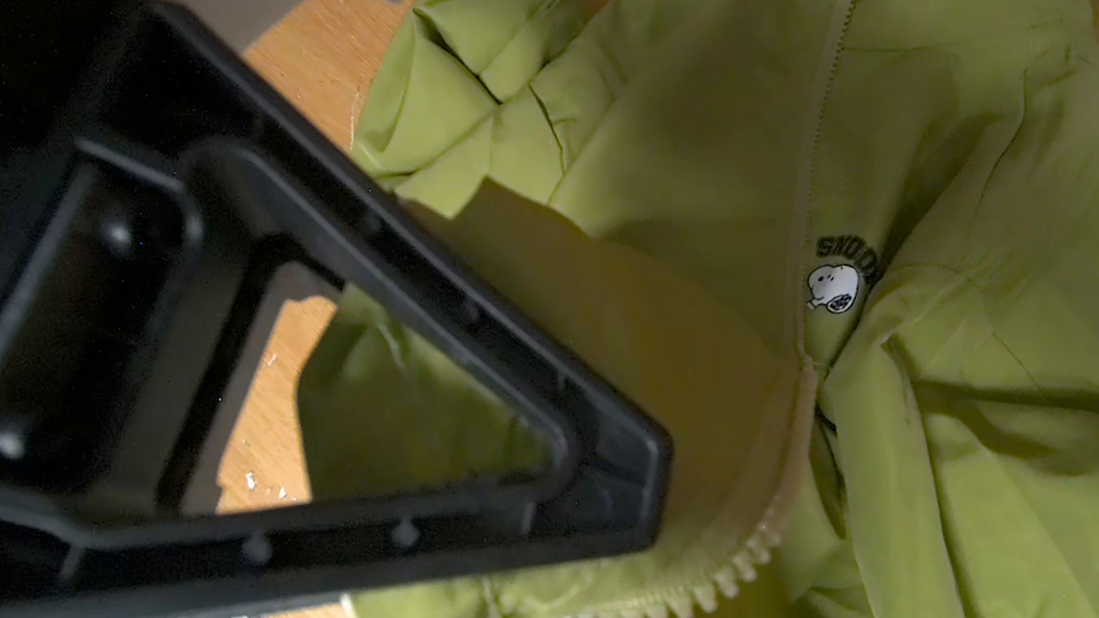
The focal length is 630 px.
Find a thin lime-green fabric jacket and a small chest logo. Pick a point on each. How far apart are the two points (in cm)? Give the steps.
Thin lime-green fabric jacket: pixel (799, 179), depth ≈ 34.7 cm
Small chest logo: pixel (837, 281), depth ≈ 32.9 cm
Gap across the image ≈ 5.6 cm
Depth gap = 34.7 - 32.9 = 1.8 cm
Distance = √(gap across the image² + depth gap²) = √(5.6² + 1.8²) = 5.9 cm
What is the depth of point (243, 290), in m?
0.08
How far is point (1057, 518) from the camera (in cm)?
27.5
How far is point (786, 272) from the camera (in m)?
0.34
